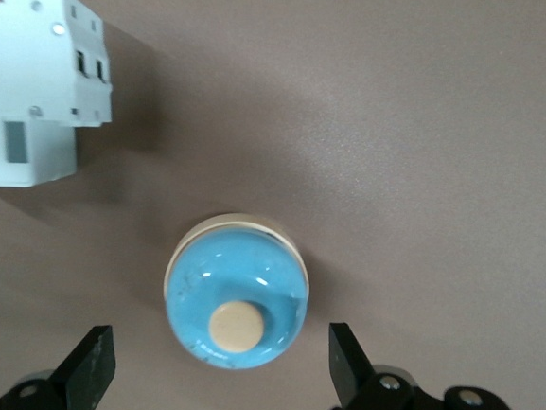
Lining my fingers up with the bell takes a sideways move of 0.7 cm right.
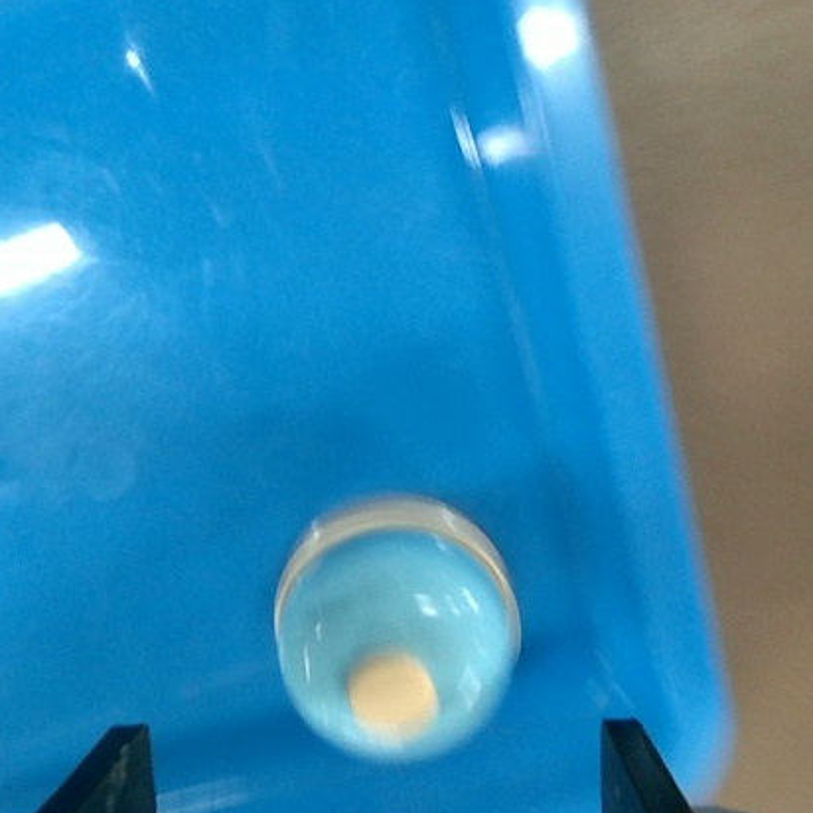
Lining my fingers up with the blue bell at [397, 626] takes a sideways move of 0.4 cm right.
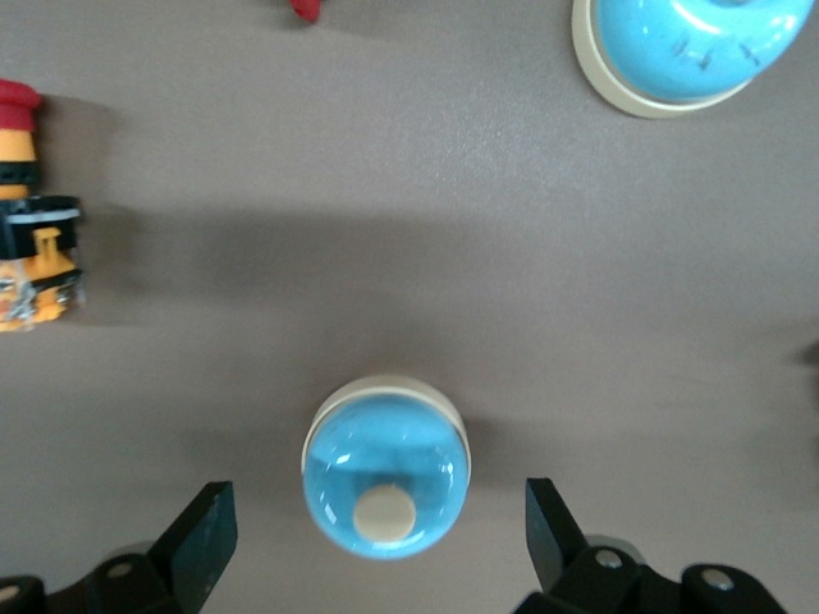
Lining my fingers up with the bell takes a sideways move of 0.2 cm right.
